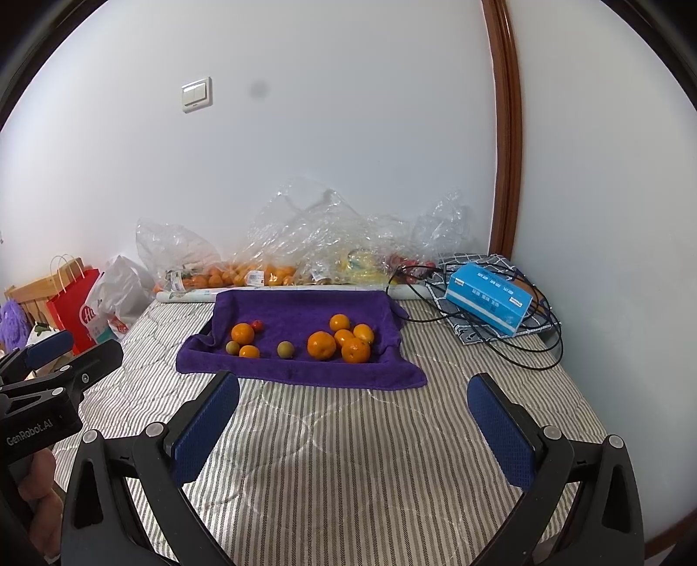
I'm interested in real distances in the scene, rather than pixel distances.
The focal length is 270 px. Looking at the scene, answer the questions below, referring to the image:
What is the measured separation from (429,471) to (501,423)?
0.229m

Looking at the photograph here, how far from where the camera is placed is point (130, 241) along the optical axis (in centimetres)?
61.9

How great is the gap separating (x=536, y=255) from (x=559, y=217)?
0.131m

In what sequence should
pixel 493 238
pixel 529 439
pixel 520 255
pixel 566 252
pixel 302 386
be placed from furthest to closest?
pixel 493 238, pixel 520 255, pixel 566 252, pixel 302 386, pixel 529 439

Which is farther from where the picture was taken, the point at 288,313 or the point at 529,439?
the point at 288,313

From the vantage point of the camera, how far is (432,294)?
52.5 cm

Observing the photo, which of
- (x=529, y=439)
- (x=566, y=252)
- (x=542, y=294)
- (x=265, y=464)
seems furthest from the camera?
(x=542, y=294)

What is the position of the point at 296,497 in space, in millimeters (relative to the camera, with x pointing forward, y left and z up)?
(224, 61, -211)

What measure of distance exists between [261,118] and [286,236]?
305 millimetres

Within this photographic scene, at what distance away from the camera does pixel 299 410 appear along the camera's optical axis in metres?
0.330

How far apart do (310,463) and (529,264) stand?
25.25 inches

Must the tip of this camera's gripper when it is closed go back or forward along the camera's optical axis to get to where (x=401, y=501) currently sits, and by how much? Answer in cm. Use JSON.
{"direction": "forward", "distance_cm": 8.9}

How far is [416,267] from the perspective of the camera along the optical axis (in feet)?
1.863

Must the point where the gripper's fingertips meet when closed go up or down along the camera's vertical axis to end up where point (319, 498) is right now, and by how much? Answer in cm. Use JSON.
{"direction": "down", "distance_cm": 17.4}

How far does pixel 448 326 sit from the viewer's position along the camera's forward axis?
19.02 inches

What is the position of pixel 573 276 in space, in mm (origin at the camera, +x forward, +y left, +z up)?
(408, -439, 43)

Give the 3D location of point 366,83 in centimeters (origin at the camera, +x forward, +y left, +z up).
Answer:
(48.0, -2.7, 49.7)

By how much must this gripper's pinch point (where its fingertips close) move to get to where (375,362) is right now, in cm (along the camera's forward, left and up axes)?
(26.9, -3.0, -6.0)

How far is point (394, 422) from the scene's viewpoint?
0.312 m

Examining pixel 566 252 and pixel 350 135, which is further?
pixel 350 135

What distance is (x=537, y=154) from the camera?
45.6cm

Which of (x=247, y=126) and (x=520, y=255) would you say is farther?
(x=520, y=255)

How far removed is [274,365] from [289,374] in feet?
0.078

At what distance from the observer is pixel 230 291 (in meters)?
0.531

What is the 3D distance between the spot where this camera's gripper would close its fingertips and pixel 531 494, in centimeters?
9.8

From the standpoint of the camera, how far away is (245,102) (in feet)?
1.573

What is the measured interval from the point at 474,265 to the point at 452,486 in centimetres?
39.9
